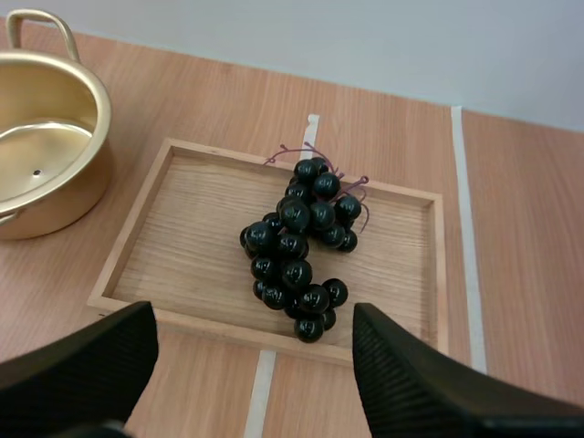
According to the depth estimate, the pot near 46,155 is 321 millimeters from the camera.
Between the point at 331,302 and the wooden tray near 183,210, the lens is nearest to the point at 331,302.
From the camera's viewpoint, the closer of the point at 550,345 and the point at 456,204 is the point at 550,345.
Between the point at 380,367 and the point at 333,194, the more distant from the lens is the point at 333,194.
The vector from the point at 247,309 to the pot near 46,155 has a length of 236 millimeters.
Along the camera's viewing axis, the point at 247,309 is 270 millimeters out.
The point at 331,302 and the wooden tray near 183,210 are 149 millimeters apart.
